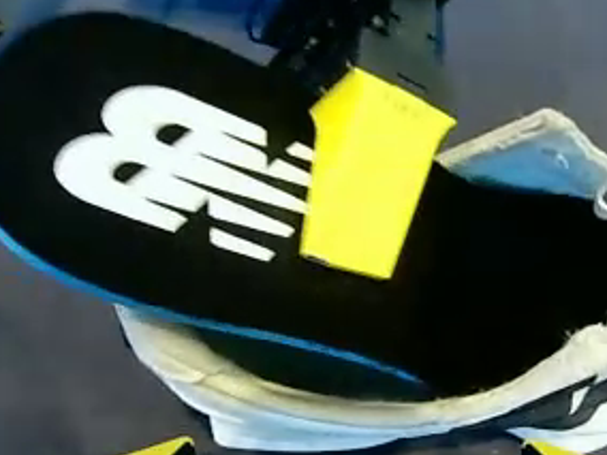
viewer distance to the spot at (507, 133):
4.3 in
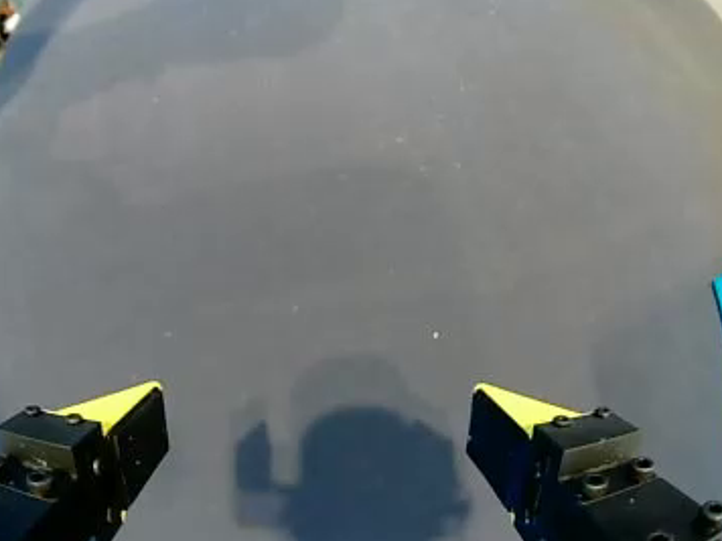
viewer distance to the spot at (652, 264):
10.6 in
